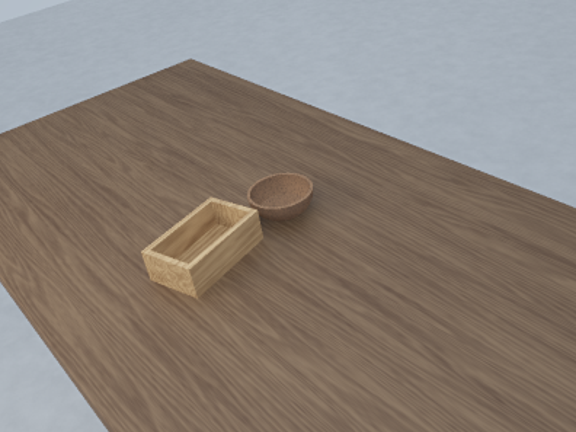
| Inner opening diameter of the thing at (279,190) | 7.5 cm |
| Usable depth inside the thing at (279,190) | 2.3 cm |
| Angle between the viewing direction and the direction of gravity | 56 deg |
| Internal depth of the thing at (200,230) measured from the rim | 3.3 cm |
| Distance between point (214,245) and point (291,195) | 16.0 cm |
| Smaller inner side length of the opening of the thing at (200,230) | 5.9 cm |
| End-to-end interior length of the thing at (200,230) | 10.5 cm |
